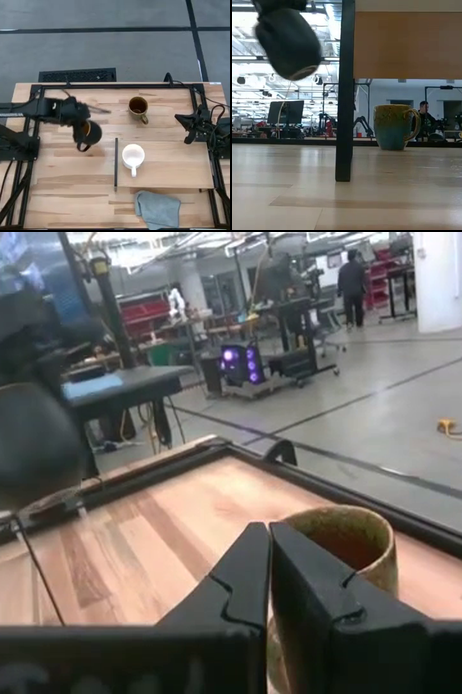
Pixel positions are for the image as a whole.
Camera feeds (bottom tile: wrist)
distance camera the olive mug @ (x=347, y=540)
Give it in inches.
Close to 14 inches.
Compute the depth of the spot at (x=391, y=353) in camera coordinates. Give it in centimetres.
Its depth is about 568 centimetres.
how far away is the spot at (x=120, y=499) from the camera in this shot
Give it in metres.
Close to 0.78 metres.
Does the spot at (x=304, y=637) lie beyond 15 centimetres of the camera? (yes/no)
No
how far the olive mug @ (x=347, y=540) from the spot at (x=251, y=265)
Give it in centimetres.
~604 centimetres
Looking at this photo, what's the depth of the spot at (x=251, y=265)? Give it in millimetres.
Its depth is about 5716 millimetres.
